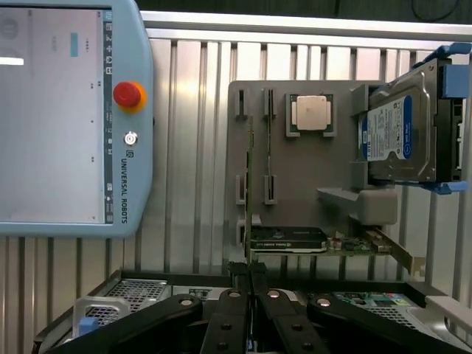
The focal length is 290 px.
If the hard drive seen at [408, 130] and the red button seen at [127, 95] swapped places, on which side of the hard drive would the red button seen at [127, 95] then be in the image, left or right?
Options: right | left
right
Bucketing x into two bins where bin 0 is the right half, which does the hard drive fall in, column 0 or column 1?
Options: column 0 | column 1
column 0
